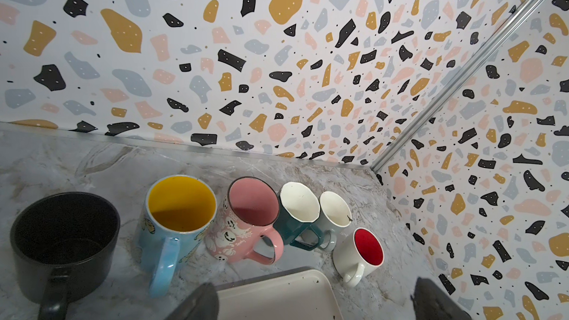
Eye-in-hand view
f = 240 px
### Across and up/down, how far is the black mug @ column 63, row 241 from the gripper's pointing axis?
Left: 31.8 cm, down: 13.9 cm.

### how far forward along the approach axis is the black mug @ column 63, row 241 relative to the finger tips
17.4 cm.

